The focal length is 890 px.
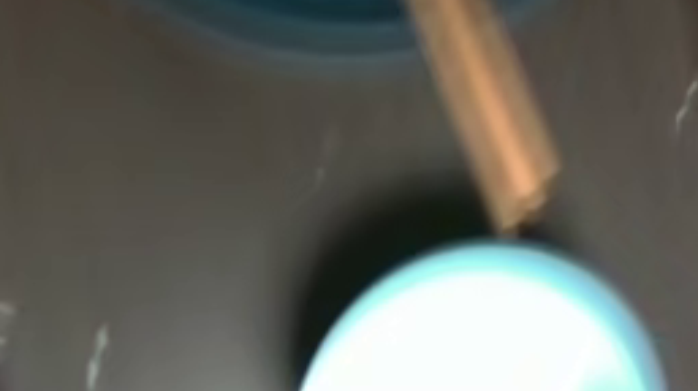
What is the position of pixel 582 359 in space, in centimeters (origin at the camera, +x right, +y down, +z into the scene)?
(8.1, 5.7, 30.4)

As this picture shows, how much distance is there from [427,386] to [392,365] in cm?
1.6

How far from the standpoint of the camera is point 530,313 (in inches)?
11.78

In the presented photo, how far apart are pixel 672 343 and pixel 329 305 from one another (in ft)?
0.436

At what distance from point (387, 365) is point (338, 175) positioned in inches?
2.71

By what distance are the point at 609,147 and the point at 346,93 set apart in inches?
4.01

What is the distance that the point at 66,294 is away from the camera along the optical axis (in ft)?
0.997

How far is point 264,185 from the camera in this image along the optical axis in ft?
1.019

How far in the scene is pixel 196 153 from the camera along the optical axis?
30.7cm

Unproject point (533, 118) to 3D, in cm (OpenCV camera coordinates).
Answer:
(6.9, -2.9, 32.2)

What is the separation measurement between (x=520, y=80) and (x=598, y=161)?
43 mm

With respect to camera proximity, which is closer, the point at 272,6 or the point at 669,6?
the point at 272,6

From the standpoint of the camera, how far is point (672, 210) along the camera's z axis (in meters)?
0.331

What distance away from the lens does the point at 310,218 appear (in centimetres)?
31.3

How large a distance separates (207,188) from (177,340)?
0.173ft

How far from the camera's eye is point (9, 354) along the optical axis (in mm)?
303

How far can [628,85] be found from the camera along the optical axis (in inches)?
12.84

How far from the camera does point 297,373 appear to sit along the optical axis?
1.035 ft

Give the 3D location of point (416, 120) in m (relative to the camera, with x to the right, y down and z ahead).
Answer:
(0.025, -0.027, 0.316)

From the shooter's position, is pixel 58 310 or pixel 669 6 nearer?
pixel 58 310
